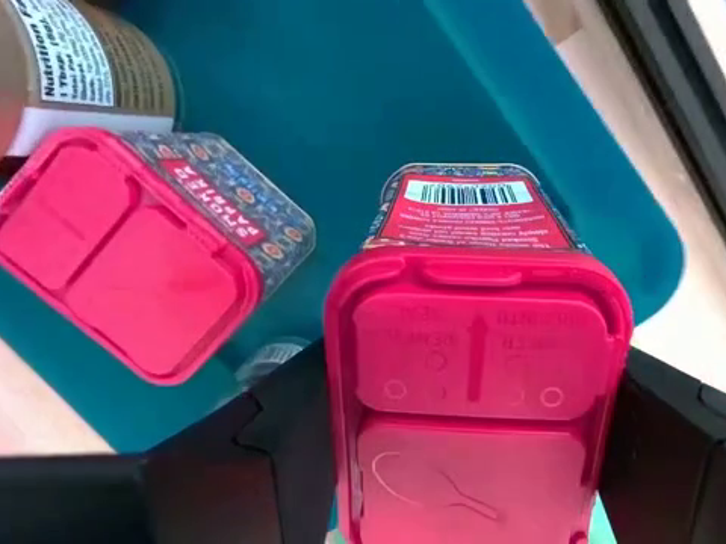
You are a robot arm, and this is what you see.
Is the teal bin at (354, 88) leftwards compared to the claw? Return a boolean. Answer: true
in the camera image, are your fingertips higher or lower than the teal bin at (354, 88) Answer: lower
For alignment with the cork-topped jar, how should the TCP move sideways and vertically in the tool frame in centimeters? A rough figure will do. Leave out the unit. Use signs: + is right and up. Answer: [-10, 6]
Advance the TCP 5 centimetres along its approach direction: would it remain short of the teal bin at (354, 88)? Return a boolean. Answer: true
